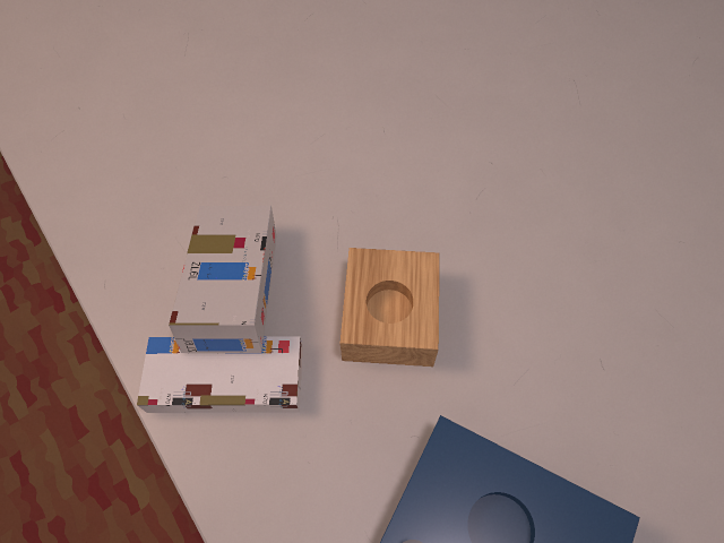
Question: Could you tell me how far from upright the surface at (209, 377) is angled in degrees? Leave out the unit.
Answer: 90

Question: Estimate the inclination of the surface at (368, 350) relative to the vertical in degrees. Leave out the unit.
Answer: 1

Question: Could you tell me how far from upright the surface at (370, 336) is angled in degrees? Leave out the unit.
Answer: 90

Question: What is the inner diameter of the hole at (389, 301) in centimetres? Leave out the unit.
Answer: 4

